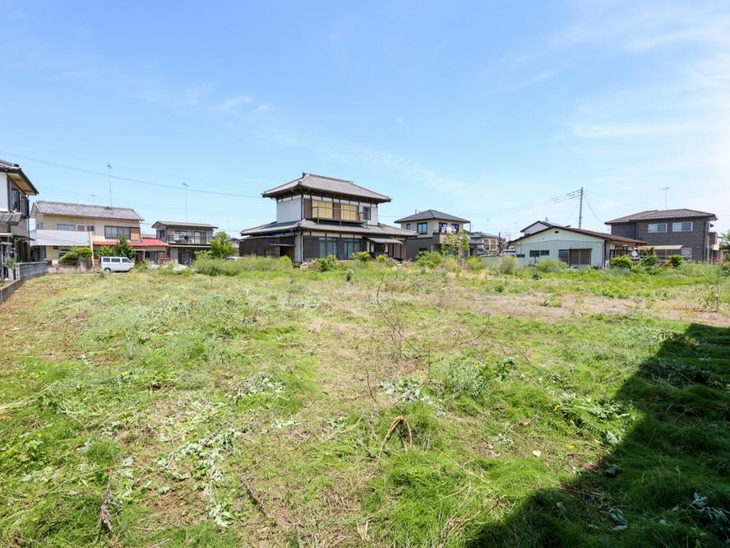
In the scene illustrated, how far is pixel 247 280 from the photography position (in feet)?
49.7

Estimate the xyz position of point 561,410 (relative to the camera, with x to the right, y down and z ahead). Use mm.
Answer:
(1884, 1310, 3497)

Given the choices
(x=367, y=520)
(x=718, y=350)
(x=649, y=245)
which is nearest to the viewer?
(x=367, y=520)

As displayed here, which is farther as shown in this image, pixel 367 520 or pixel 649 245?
pixel 649 245

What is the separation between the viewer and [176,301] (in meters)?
8.22

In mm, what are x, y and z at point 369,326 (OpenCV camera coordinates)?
(79, 1005, 6910)

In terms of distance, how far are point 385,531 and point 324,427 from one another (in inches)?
47.8

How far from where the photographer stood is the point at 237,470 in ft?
8.51

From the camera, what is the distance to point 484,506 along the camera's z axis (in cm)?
223

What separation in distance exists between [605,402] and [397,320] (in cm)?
401

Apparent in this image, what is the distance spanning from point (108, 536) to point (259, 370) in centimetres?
236

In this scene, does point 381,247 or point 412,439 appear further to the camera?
point 381,247

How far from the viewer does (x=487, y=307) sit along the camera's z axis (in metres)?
9.50

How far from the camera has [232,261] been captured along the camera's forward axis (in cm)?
1959

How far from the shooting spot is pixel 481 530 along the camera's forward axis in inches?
81.1

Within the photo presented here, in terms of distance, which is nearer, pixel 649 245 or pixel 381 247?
pixel 381 247

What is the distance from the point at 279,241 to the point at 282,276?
27.5 ft

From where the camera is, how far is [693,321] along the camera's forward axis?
26.0 ft

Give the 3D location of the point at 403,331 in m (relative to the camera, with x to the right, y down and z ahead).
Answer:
(0.69, 1.05, 6.60)

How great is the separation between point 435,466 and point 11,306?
11.2m

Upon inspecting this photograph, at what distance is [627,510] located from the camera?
2.23 m

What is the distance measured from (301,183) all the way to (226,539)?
23617mm

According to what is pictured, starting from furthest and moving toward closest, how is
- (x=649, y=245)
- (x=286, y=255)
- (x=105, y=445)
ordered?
(x=649, y=245) > (x=286, y=255) > (x=105, y=445)
